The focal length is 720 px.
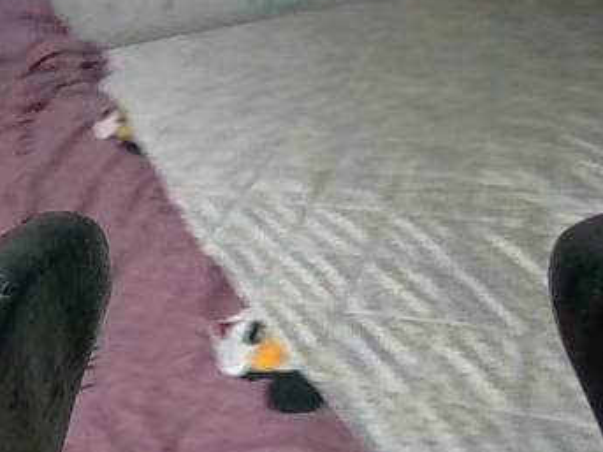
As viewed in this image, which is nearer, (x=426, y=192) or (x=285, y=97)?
(x=426, y=192)

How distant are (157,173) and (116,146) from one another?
2.87 inches

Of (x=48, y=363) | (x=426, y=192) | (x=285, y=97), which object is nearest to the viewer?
(x=48, y=363)

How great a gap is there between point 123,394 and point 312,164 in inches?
18.14

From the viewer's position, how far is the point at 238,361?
0.629 m

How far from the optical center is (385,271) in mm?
766

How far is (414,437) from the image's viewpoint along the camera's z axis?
584 mm

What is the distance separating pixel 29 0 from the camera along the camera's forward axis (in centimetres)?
126.4

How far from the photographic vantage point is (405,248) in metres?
0.799

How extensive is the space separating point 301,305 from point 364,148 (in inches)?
13.60

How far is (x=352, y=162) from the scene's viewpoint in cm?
96.8

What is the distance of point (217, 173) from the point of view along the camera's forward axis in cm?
95.7

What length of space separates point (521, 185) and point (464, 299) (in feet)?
0.810

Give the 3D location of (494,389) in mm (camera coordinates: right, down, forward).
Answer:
(166, 141, 623)

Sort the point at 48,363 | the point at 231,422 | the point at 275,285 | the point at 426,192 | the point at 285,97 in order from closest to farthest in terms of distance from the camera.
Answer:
the point at 48,363 < the point at 231,422 < the point at 275,285 < the point at 426,192 < the point at 285,97

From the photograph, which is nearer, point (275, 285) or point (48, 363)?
point (48, 363)

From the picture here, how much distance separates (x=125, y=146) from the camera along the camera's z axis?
0.982 m

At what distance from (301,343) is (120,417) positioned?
0.601 ft

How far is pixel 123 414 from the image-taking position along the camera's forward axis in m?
0.582

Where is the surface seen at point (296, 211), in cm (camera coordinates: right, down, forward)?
(-0.7, -1.7, 86.9)

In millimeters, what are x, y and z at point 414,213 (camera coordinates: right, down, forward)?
(134, -14, 858)

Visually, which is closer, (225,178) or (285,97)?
(225,178)

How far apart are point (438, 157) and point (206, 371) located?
496 millimetres
